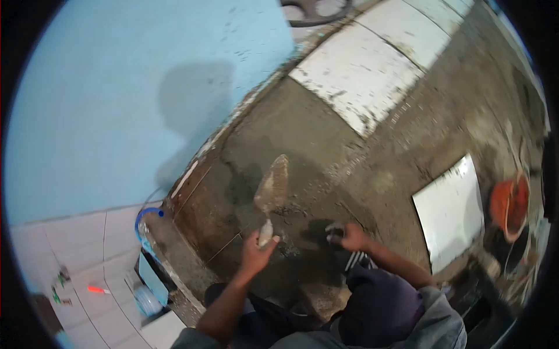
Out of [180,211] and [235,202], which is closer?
[235,202]

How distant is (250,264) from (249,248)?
44 mm

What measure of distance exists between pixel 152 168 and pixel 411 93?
101.8 cm

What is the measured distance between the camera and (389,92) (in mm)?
476

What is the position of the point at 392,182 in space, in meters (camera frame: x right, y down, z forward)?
(0.383, 0.023, 0.535)

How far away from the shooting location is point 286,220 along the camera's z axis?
25.67 inches

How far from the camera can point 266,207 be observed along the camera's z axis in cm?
48.6

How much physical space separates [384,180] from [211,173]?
69.0 centimetres

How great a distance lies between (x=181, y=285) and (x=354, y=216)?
764mm

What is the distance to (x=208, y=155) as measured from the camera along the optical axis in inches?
28.99

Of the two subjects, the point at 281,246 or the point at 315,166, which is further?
the point at 281,246

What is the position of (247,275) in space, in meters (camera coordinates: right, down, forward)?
(-0.084, 0.252, 0.402)

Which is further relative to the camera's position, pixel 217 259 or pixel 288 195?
pixel 217 259

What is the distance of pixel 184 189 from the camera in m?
0.782

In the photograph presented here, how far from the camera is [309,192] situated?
1.945 ft

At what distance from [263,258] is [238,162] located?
0.363m

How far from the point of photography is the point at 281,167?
1.566ft

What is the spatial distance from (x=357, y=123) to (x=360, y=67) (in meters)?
0.217

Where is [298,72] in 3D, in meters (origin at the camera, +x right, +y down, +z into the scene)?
(0.062, -0.369, 0.565)

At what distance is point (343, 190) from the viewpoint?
1.921ft

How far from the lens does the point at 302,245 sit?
642 mm
